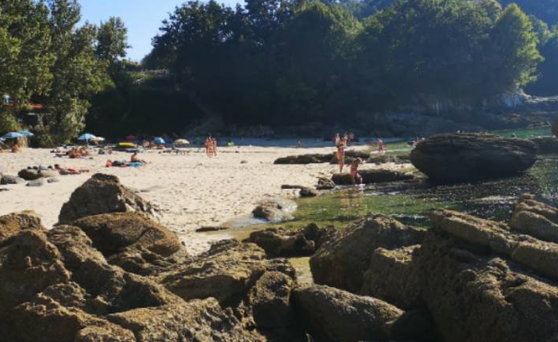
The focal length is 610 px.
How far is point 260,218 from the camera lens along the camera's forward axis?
19.1 meters

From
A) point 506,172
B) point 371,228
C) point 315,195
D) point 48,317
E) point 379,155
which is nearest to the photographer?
point 48,317

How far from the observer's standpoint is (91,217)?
32.8 ft

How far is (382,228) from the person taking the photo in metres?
9.14

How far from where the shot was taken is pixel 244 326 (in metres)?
6.43

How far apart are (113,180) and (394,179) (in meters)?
20.2

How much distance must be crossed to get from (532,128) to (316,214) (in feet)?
221

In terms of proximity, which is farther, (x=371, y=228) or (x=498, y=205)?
(x=498, y=205)

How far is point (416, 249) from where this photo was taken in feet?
23.8

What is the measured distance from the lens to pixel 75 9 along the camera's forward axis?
47933 mm

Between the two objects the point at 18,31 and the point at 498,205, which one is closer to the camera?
the point at 498,205

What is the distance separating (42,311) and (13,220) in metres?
4.42

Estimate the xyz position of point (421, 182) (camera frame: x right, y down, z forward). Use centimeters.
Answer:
(687, 57, 2956)

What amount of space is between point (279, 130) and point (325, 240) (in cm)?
6574

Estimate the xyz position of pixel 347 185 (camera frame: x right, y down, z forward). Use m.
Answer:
(3.30, 0.69, 29.44)

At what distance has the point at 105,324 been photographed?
5.24 metres

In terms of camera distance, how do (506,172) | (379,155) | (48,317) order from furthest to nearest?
(379,155), (506,172), (48,317)

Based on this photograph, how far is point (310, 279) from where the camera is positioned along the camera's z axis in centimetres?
1052

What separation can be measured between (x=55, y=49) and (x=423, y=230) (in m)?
41.9

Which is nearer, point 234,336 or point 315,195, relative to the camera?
point 234,336

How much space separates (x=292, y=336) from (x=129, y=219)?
4309mm

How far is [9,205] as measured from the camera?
18.2m

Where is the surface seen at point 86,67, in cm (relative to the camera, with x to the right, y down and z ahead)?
(-1494, -805, 4661)
